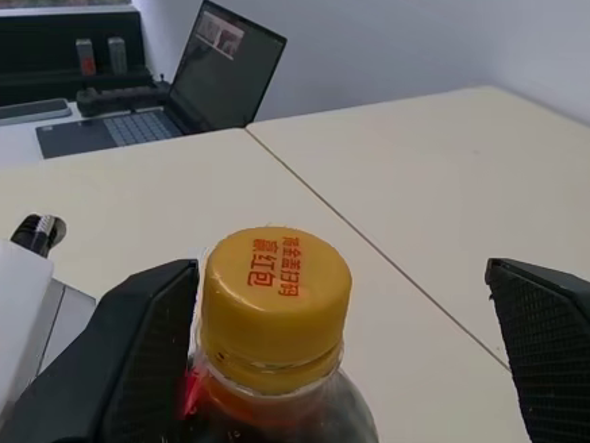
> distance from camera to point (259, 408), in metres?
0.099 m
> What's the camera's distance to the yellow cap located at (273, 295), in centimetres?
8.8 cm
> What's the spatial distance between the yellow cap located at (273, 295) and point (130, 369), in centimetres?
2.9 cm
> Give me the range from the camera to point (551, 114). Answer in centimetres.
71.4 cm
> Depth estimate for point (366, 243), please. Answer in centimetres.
43.4 cm
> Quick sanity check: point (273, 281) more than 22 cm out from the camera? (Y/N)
N
